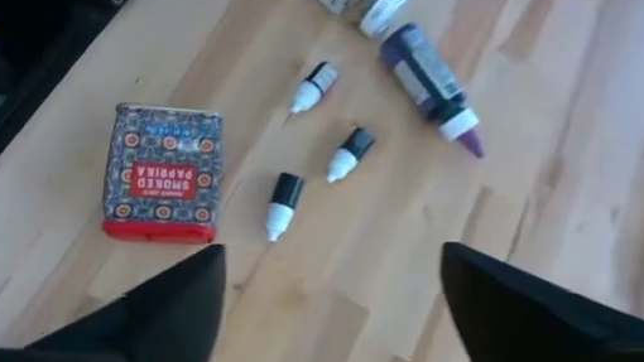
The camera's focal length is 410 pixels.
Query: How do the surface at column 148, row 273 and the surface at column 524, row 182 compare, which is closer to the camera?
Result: The surface at column 148, row 273
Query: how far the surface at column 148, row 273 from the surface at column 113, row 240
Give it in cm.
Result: 3.2 cm
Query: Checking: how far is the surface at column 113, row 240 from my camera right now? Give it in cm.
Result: 26.8 cm
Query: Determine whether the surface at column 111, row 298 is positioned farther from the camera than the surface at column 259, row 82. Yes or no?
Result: No
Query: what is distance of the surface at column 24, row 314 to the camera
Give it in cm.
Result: 24.4 cm
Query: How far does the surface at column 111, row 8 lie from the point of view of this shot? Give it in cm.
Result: 29.7 cm
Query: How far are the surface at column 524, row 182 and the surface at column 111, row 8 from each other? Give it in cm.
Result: 35.8 cm
